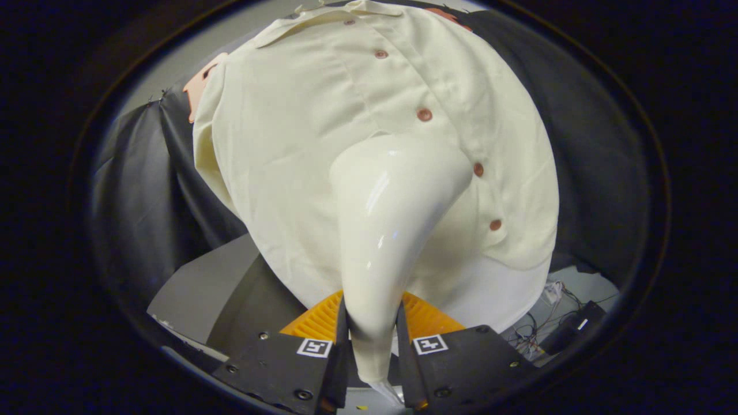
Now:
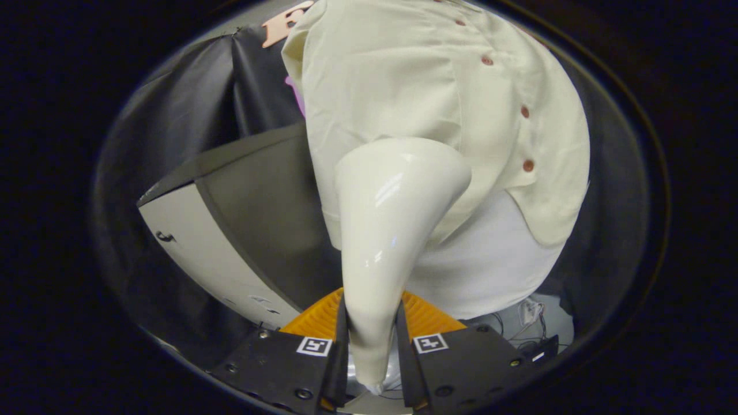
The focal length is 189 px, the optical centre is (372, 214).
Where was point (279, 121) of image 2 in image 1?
hidden
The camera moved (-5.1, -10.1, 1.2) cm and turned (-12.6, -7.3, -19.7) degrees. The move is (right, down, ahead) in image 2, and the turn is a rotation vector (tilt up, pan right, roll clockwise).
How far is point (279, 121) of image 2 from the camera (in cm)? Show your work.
Match in image 1: hidden, so can't triangulate
Depth ≈ 48.0 cm
